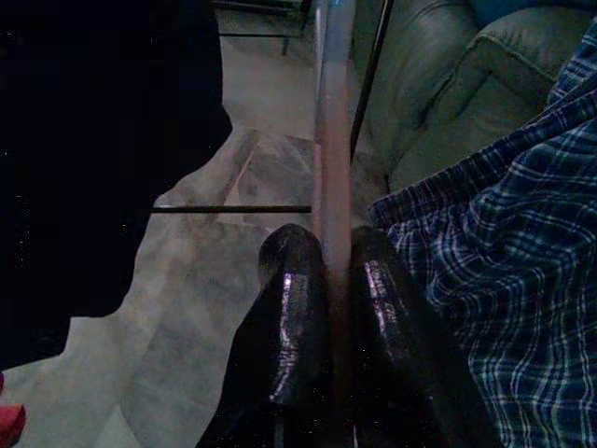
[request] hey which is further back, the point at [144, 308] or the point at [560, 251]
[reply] the point at [144, 308]
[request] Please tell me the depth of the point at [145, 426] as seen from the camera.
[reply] ~0.638 m
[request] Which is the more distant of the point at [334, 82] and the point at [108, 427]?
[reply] the point at [108, 427]
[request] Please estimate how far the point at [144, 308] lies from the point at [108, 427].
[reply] ~0.203 m
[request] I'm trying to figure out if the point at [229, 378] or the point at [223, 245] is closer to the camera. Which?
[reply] the point at [229, 378]
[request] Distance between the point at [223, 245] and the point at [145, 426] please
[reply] ~0.358 m
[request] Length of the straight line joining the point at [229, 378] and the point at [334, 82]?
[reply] ~0.074 m
